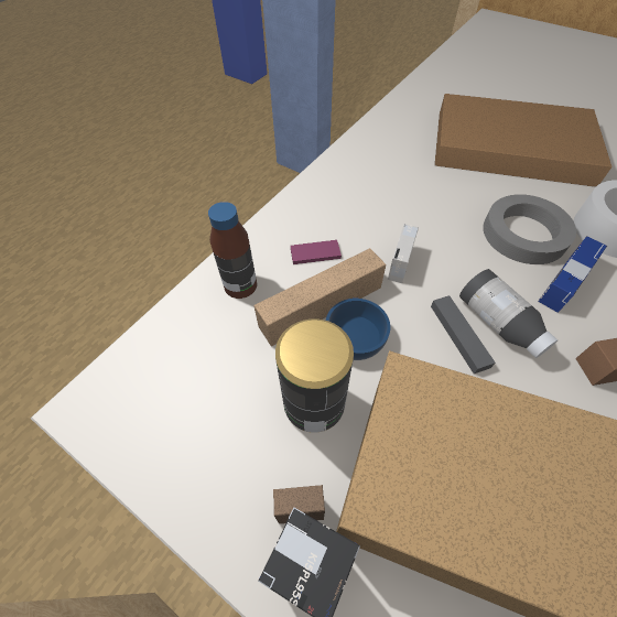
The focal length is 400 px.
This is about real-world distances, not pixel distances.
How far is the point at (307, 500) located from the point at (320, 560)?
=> 9.6 cm.
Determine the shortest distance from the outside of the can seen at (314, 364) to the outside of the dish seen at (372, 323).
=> 2.7 cm.
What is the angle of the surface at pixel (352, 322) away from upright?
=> 88°.
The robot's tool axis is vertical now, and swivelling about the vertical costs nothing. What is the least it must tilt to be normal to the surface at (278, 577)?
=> 0°.
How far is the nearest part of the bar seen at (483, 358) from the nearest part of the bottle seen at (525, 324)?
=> 1.0 cm.
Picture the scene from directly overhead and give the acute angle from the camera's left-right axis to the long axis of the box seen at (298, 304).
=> 32°.
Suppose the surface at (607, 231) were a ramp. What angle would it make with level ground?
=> 90°.
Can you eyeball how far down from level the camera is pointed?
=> 55°.
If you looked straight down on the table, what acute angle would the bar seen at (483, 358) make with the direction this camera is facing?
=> 18°.
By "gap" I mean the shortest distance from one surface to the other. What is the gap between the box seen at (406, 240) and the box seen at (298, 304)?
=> 1.6 cm.
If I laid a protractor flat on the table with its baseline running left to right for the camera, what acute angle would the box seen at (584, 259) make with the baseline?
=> 47°.
